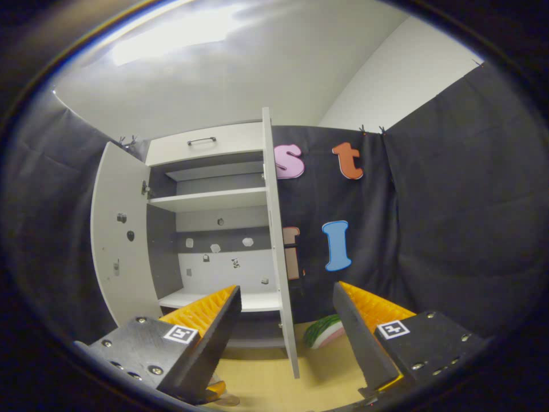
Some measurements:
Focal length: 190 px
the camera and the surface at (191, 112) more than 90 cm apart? yes
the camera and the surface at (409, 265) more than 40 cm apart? yes
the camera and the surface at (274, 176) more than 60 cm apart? no
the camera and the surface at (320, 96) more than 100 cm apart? yes
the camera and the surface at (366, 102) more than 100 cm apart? yes
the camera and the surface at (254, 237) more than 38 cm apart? yes
